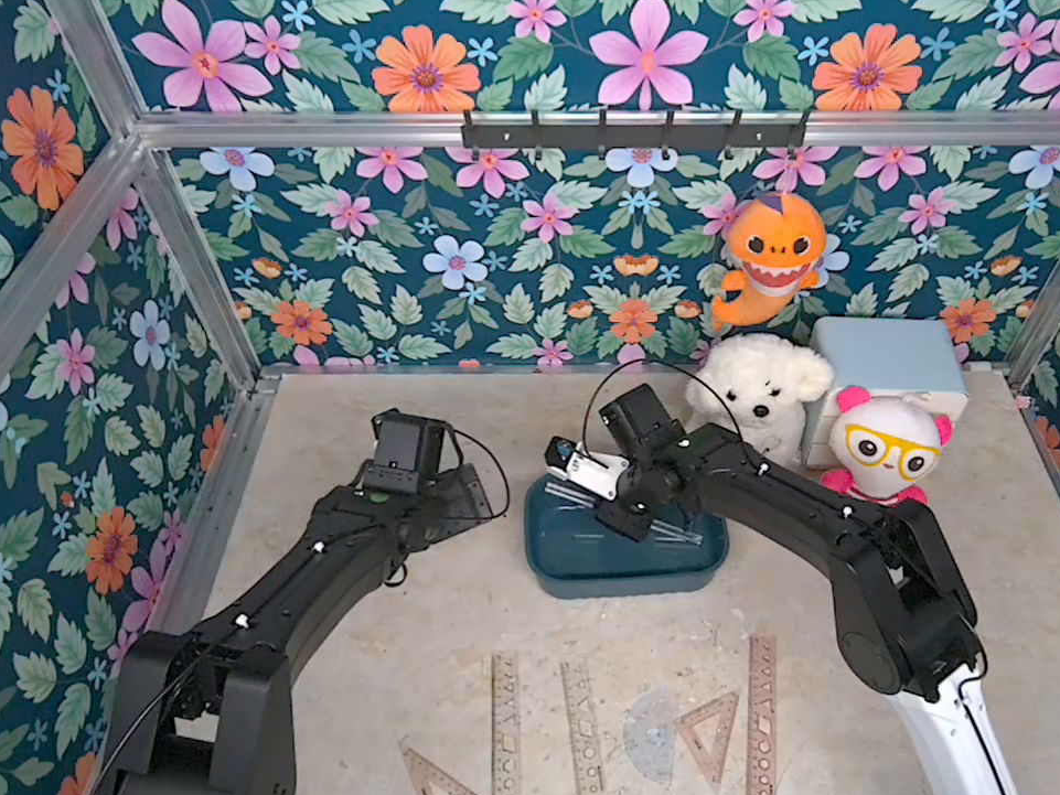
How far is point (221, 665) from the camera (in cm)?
48.1
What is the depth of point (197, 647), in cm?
47.9
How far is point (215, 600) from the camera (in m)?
0.99
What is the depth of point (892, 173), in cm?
102.5
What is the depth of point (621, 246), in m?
1.11
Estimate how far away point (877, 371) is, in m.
1.00
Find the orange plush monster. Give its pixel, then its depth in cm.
(778, 242), 98.6 cm
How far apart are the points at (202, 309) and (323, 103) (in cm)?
37.5
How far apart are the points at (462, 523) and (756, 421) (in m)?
0.38
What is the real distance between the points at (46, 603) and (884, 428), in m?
0.94
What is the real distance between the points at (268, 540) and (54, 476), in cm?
25.8
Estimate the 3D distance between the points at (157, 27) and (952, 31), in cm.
86.1
